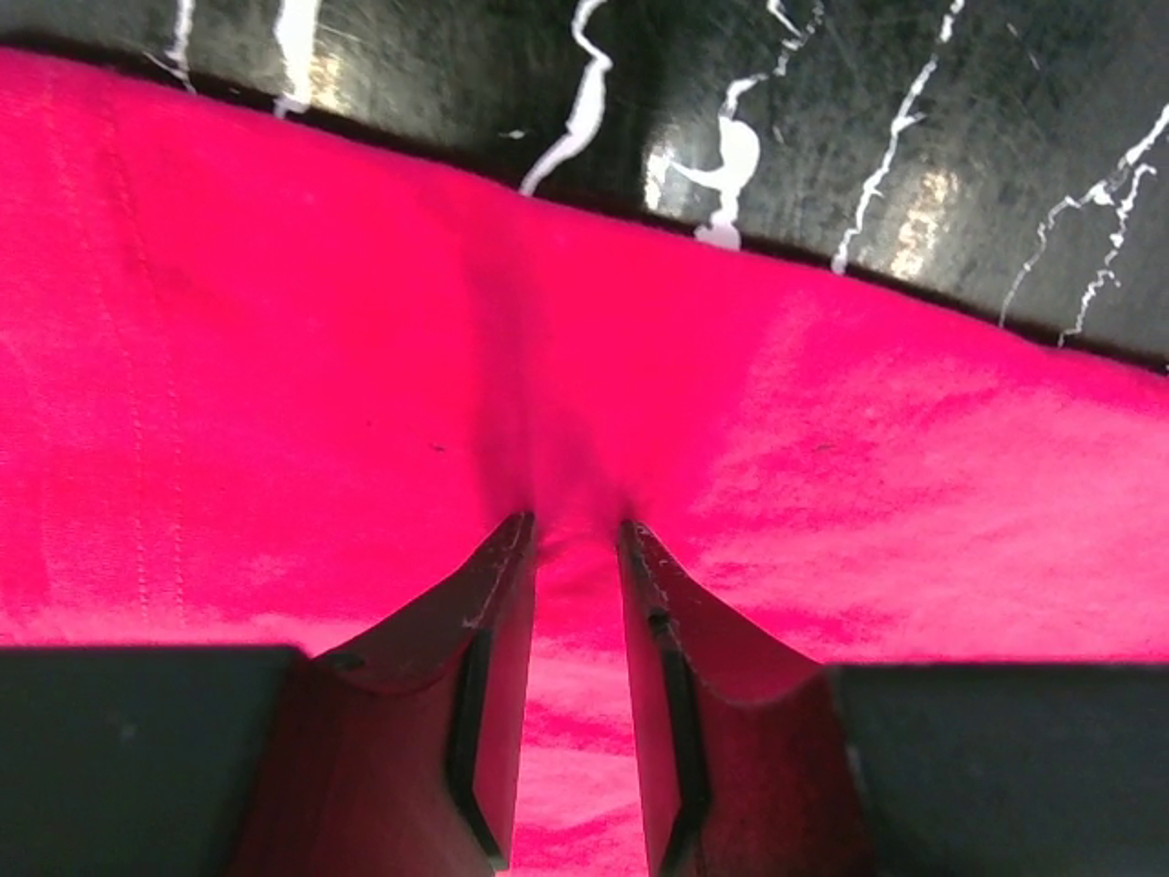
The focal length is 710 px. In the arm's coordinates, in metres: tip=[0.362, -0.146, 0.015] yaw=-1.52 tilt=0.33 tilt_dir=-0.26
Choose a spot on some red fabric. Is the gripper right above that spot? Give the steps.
Red fabric: pixel (302, 355)
Where the gripper would land: (576, 527)
Error right in the picture ≈ -0.049 m
Error up in the picture ≈ 0.043 m
Picture right, in the arm's axes = (cos(yaw), sin(yaw)) = (cos(-1.52), sin(-1.52)) = (0.051, -0.999)
Picture up, in the arm's axes = (-sin(yaw), cos(yaw)) = (0.999, 0.051)
Move = error right × picture right + error up × picture up = -0.049 × (0.051, -0.999) + 0.043 × (0.999, 0.051) = (0.040, 0.051) m
Goal = tip + move = (0.362, -0.146) + (0.040, 0.051) = (0.402, -0.095) m
Distance to move = √(0.040² + 0.051²) = 0.065 m
Lined up (within 0.02 m)? 0.065 ≥ 0.02, so no
